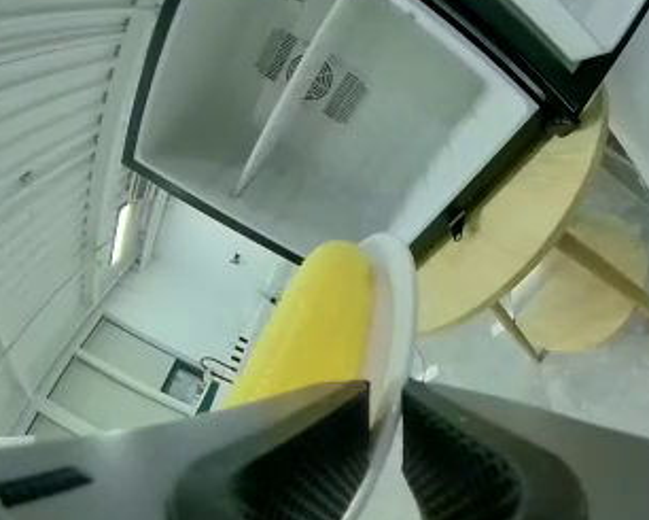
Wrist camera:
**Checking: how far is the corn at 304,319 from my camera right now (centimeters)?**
The camera is 13.9 cm from the corn at 304,319.

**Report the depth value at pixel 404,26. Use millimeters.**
Around 423 mm.

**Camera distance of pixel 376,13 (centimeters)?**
Depth: 42.1 cm.

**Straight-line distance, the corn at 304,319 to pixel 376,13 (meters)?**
That's roughly 0.507 m.

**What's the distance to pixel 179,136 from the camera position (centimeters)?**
It's about 49.4 cm away.

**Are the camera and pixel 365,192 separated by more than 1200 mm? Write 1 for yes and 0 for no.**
0

